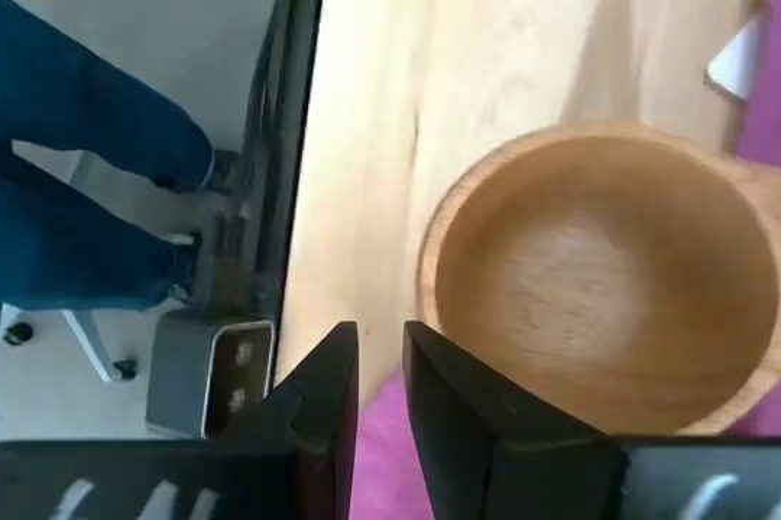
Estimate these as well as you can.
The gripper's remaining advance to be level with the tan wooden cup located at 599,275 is 6.5 centimeters.
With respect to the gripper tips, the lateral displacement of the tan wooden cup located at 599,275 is 8.6 centimeters to the right.
